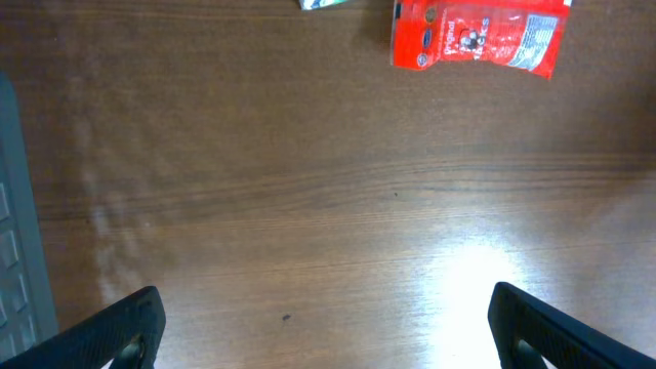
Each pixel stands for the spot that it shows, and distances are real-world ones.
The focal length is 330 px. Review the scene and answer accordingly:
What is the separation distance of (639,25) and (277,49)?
34.8 centimetres

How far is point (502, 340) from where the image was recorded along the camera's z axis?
0.089 m

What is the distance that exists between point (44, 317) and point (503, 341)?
380 mm

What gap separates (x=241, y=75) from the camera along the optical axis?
28.9 cm

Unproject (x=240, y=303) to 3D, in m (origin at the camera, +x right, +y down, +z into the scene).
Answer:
(-0.090, 0.120, 0.337)

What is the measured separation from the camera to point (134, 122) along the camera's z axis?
287 mm

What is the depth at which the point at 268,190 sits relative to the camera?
1.029 feet

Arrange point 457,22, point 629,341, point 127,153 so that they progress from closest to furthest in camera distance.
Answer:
point 457,22
point 127,153
point 629,341

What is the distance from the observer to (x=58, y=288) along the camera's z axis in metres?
0.312

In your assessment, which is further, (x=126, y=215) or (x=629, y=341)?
(x=629, y=341)

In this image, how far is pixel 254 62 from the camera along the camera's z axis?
0.288m

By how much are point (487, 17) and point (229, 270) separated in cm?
31.7

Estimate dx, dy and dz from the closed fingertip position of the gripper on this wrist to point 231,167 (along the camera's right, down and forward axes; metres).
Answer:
(-0.089, -0.050, 0.210)

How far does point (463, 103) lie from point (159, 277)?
338mm

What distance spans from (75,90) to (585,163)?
0.491 metres

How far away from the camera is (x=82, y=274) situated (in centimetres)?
31.1

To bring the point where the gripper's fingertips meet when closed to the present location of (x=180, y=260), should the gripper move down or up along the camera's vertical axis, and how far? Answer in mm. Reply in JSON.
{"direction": "down", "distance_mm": 39}

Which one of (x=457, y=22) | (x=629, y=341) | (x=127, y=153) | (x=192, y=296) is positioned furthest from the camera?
(x=629, y=341)

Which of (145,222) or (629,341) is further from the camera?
(629,341)

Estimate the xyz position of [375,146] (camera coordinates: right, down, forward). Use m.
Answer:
(0.044, -0.037, 0.316)

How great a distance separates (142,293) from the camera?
0.087 m

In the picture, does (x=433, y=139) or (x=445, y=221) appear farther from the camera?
(x=445, y=221)

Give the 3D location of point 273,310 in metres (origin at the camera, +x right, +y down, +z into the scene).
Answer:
(-0.057, 0.129, 0.342)

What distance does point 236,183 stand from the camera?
30.9 centimetres

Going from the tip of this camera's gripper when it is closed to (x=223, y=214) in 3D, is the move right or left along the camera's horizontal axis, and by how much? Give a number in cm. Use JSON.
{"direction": "left", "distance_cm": 9.8}

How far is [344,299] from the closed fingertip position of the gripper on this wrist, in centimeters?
26.9
